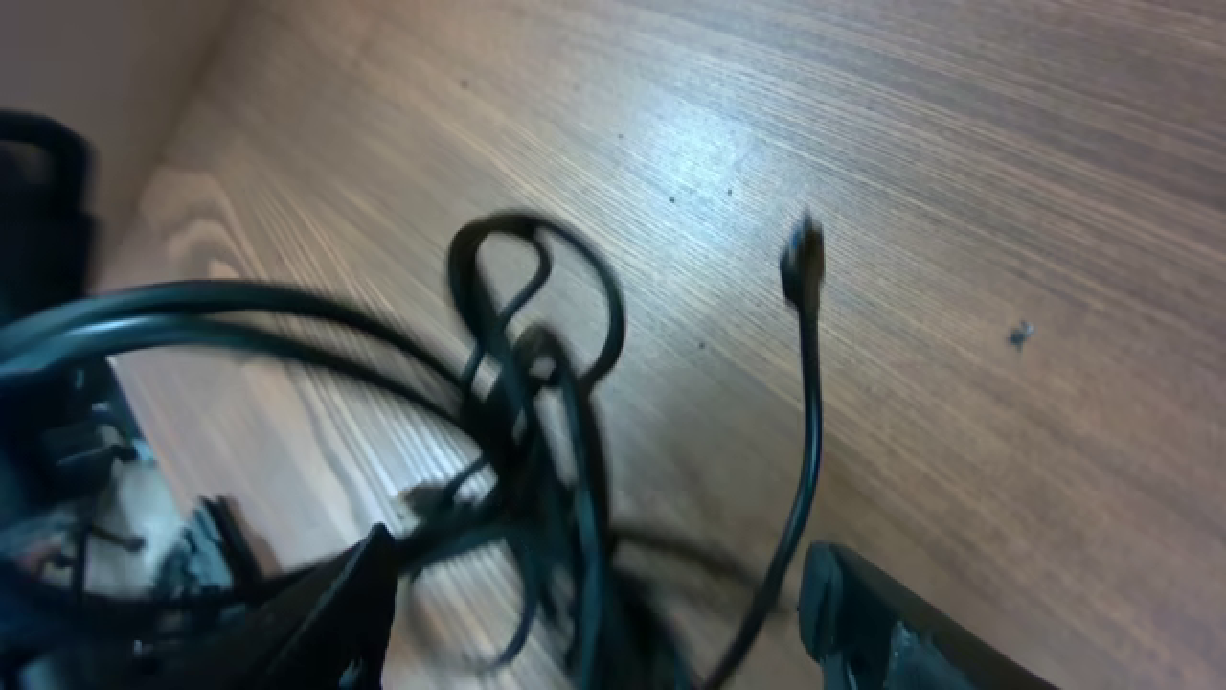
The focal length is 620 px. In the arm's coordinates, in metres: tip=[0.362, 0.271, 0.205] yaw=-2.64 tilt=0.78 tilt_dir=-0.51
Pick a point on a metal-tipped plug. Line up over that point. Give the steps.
Metal-tipped plug: pixel (801, 261)
Where the gripper would land: (829, 510)
Offset right in the picture ≈ -0.005 m
Offset up in the picture ≈ 0.118 m
Picture right, in the arm's axes = (cos(yaw), sin(yaw)) = (cos(-2.64), sin(-2.64)) = (-0.877, -0.481)
Picture up, in the arm's axes = (-sin(yaw), cos(yaw)) = (0.481, -0.877)
Move = offset right · picture right + offset up · picture up = -0.005 · (-0.877, -0.481) + 0.118 · (0.481, -0.877) = (0.061, -0.101) m
New position = tip + move = (0.362, 0.271) + (0.061, -0.101) = (0.423, 0.170) m
Distance to move = √(0.061² + (-0.101)²) = 0.118 m
Lined up before the move (within 0.02 m)? 0.118 ≥ 0.02, so no
